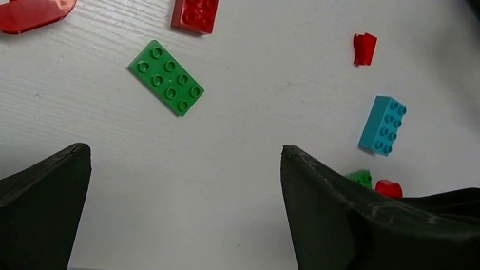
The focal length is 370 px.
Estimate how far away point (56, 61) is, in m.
0.286
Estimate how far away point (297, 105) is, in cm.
38.9
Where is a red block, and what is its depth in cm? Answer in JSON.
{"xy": [366, 41], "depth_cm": 40.2}
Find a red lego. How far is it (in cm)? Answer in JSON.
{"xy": [24, 14], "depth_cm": 24.7}
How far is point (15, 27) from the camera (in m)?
0.246
